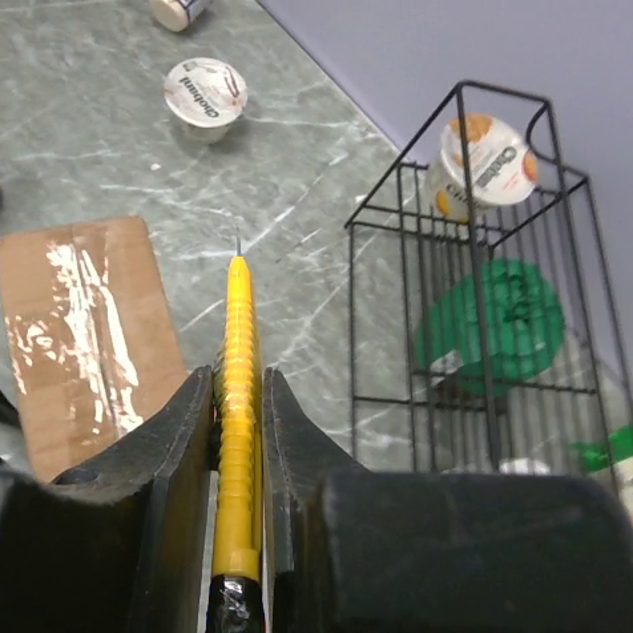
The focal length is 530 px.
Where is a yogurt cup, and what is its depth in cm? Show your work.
Location: (206, 93)
Opposite edges: (186, 60), (227, 130)
Size in the image = sqrt((227 - 186)^2 + (130 - 60)^2) = 81 px
Real size: about 9.7 cm
Depth = focal length * real size / size in the image = 530 * 9.7 / 81 = 63.5 cm
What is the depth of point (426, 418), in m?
0.583
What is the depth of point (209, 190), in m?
0.625
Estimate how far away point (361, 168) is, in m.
0.667
